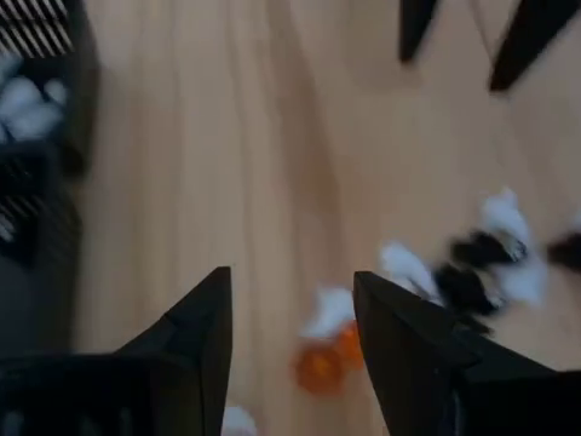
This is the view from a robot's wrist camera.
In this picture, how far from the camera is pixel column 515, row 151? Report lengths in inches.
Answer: Measured from the camera, pixel column 515, row 151 is 8.8 inches away.
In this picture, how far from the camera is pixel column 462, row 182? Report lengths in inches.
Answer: Measured from the camera, pixel column 462, row 182 is 8.5 inches away.
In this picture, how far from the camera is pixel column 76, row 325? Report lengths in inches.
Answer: Measured from the camera, pixel column 76, row 325 is 7.3 inches away.
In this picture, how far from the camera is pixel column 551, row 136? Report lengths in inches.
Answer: Measured from the camera, pixel column 551, row 136 is 8.9 inches away.
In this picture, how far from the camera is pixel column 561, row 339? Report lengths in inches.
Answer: Measured from the camera, pixel column 561, row 339 is 7.4 inches away.
